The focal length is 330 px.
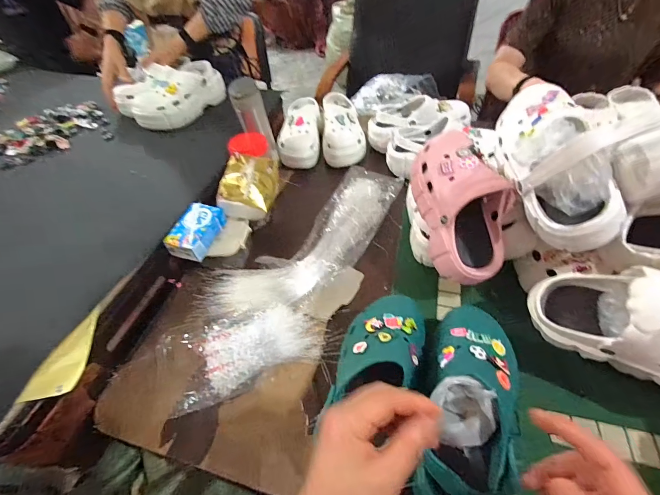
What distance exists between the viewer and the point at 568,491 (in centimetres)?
23.9

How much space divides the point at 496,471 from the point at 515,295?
0.31 m

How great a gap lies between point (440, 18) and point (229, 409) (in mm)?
1468

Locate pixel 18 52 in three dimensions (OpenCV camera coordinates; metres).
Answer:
(-1.310, -0.820, 1.394)

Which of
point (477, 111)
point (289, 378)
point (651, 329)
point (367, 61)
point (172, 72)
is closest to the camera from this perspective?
point (651, 329)

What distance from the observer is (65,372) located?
17.05 inches

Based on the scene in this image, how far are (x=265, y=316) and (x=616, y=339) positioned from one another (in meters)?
0.47

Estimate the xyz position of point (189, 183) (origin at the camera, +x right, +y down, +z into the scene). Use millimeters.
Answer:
(-399, -184, 943)

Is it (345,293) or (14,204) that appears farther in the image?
(14,204)

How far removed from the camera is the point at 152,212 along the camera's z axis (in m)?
0.92

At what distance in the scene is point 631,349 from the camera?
36.8 cm

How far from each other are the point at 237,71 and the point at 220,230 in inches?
27.31

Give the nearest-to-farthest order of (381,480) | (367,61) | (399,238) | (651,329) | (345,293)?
1. (381,480)
2. (651,329)
3. (345,293)
4. (399,238)
5. (367,61)

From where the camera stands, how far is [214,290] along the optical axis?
611 millimetres

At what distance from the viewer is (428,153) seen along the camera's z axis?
54.8 cm

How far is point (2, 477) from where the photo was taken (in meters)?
0.72

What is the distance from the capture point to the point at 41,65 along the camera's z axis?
144.9cm

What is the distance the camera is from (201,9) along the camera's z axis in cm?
86.2

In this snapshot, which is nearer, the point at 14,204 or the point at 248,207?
the point at 248,207

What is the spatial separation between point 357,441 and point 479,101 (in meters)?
1.22

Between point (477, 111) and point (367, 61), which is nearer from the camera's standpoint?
point (477, 111)

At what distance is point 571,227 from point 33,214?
3.172ft

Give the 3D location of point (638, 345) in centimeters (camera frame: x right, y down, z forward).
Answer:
(33.6, 10.7, 36.0)
